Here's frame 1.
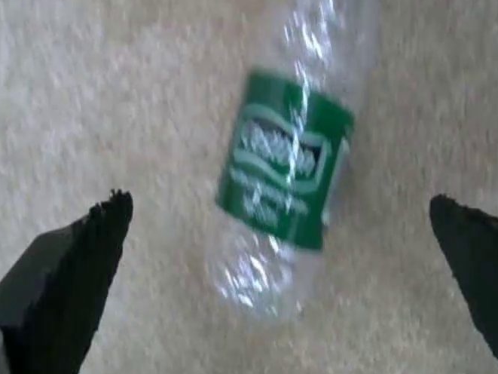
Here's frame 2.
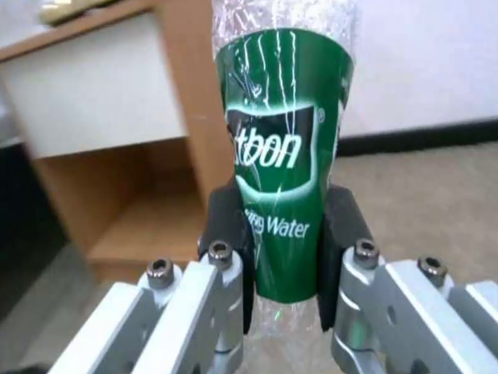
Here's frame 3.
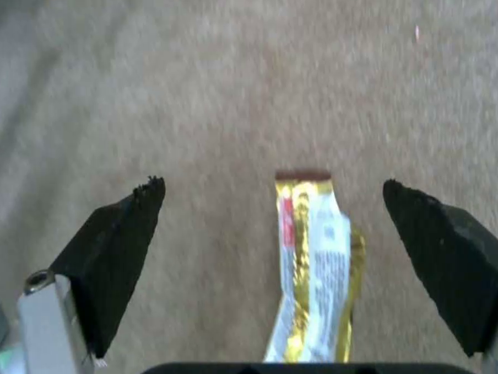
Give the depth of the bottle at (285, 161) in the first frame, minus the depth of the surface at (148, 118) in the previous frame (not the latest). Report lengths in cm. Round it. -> -32
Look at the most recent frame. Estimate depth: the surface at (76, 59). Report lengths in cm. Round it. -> 45
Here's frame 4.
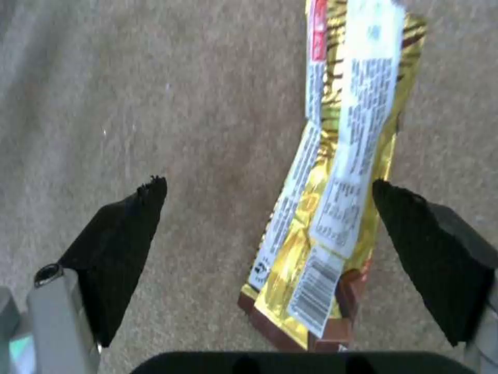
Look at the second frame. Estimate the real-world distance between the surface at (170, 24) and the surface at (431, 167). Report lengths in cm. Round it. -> 66
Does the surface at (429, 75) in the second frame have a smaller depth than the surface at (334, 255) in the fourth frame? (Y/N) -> N
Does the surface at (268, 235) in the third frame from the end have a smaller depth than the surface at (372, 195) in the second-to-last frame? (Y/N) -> Y
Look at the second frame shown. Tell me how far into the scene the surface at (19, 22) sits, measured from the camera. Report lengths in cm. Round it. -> 70
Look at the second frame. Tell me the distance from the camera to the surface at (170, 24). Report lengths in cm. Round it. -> 44
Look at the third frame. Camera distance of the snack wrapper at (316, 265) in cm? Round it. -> 23
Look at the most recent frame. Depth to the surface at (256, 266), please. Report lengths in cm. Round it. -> 19
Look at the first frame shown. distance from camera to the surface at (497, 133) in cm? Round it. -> 19
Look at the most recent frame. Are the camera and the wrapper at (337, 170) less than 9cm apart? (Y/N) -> N
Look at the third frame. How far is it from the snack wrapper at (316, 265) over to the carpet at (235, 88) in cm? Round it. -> 20
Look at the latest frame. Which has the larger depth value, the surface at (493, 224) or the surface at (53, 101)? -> surface at (53, 101)
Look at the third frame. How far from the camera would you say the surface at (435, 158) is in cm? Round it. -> 25
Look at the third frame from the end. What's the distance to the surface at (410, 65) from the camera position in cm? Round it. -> 72
